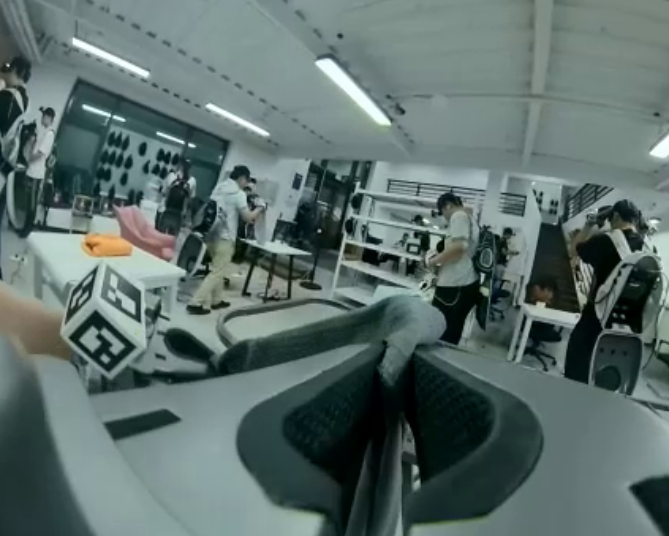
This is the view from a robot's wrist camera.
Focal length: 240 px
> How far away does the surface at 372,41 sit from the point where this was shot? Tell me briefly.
Close to 1.57m.
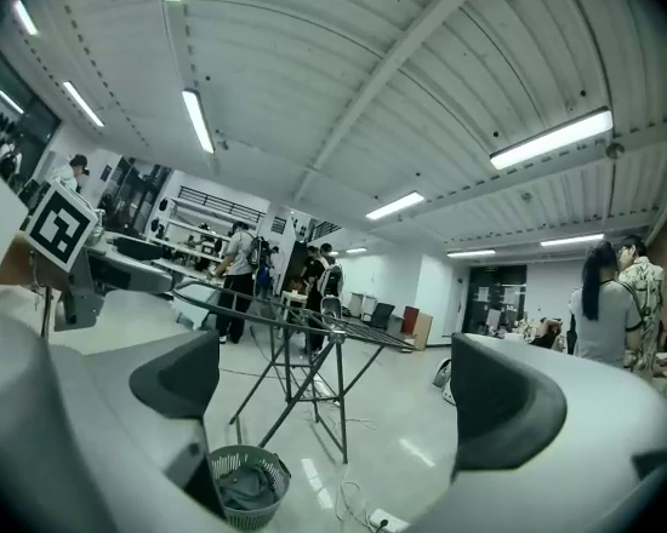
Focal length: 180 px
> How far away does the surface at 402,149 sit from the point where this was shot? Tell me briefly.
Close to 1.94m.
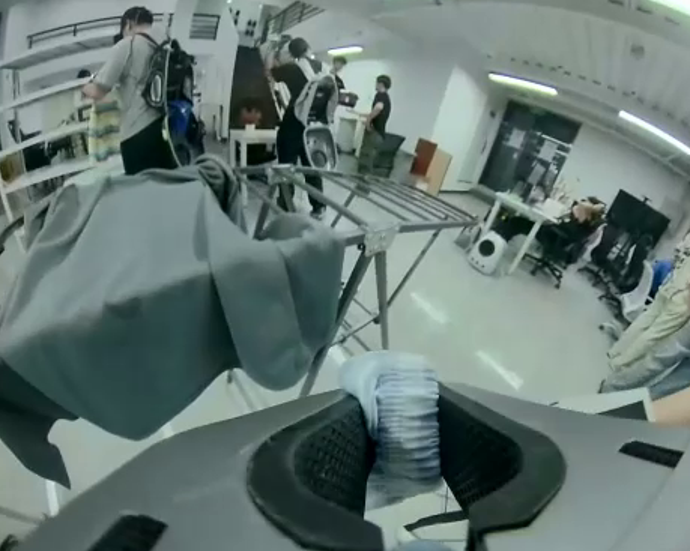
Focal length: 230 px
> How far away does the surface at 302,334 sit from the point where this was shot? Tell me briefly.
Close to 0.38m.
